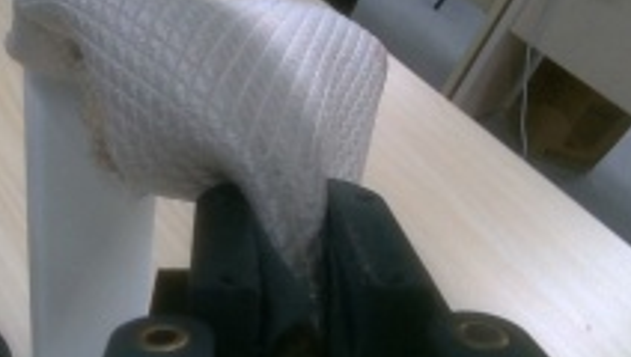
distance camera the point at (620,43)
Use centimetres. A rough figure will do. Approx. 160 cm
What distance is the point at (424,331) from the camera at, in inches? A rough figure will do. Approx. 3 in
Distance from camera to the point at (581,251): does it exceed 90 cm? No
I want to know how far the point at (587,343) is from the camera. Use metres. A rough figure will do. Approx. 0.40 m
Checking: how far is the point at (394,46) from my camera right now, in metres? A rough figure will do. Approx. 2.27 m
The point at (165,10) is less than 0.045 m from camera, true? No
